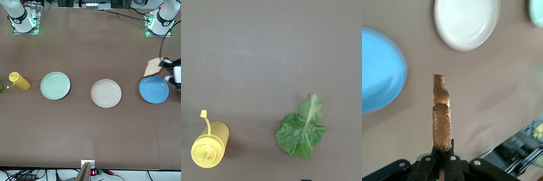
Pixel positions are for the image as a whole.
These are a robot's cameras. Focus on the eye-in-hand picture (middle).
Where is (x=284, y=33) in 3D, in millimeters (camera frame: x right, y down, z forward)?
(31, -144, 580)

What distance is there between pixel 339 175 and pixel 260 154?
0.731ft

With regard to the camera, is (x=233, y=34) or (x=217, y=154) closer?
(x=217, y=154)

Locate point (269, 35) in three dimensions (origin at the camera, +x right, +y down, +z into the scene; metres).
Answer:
(-0.006, -0.140, 0.577)

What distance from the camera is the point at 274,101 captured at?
0.585m

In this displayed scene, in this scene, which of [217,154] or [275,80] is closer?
[217,154]

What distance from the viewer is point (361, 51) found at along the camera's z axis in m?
0.598

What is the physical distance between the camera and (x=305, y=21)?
0.583 metres

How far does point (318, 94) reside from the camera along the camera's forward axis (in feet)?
1.951

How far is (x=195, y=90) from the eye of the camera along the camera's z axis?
1.857ft

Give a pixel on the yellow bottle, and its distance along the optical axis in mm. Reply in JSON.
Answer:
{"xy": [210, 145], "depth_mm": 404}

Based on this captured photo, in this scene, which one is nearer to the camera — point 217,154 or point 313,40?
point 217,154

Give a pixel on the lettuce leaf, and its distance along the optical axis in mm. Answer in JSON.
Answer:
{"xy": [301, 132], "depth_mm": 577}

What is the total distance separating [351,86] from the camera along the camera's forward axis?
0.600m

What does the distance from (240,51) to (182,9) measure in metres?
0.179

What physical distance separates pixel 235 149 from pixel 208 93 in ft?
0.534

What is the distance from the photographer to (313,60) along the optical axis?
1.933 ft

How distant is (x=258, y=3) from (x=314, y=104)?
0.291 meters

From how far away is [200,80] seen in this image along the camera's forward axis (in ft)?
1.858
